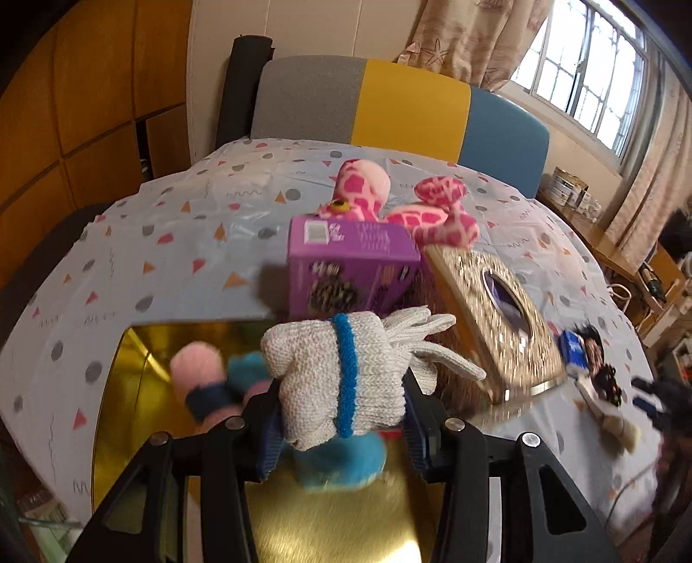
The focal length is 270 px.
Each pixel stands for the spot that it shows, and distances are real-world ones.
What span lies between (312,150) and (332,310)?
1.840 ft

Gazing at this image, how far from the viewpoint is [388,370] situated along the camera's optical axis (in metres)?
0.098

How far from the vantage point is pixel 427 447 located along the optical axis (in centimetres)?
6.9

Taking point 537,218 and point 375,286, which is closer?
point 375,286

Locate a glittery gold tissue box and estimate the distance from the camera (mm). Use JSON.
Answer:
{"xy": [498, 316], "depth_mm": 192}

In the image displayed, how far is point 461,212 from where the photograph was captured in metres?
0.260

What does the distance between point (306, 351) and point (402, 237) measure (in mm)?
183

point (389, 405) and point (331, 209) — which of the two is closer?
point (389, 405)

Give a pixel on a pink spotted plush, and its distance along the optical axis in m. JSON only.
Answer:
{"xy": [368, 191], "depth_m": 0.298}

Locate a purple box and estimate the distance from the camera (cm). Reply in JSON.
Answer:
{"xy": [350, 269], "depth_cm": 22.8}

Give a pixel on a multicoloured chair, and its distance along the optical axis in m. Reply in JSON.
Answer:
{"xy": [389, 104], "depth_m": 0.695}

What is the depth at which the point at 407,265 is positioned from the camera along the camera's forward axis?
23.3 cm

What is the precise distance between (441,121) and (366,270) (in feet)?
2.655

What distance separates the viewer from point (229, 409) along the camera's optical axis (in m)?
0.176

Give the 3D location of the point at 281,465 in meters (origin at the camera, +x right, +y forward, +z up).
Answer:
(-0.052, 0.187, -0.136)

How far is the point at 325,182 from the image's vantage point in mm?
522

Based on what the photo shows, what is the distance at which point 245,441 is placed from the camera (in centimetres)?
7.2

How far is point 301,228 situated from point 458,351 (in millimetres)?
170

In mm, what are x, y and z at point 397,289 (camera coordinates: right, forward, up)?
(52, 254, 12)

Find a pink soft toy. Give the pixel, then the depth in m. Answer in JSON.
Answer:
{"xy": [197, 368], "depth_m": 0.194}

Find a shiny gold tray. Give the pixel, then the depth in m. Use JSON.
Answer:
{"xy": [130, 390], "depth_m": 0.187}

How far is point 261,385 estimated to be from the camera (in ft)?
0.642

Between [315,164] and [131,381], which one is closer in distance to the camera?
[131,381]
